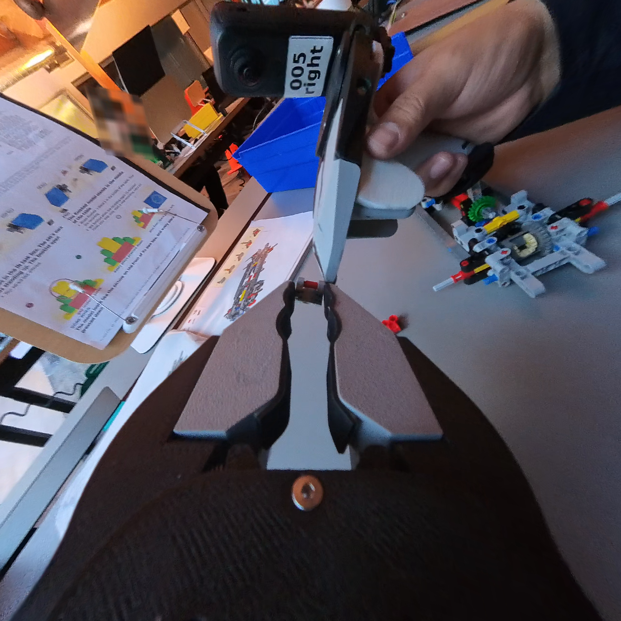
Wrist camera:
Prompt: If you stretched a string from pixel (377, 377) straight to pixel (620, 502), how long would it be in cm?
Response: 14.6cm

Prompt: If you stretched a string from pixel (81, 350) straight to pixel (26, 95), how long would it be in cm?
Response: 755.2cm

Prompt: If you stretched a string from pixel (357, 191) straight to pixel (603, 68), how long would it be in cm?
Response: 18.0cm

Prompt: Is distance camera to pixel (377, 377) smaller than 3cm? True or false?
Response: False

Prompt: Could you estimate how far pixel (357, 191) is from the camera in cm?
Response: 14.4cm

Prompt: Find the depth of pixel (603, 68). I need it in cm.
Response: 16.2cm

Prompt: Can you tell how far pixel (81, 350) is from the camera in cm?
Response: 35.4cm

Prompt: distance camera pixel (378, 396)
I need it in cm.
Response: 7.3cm

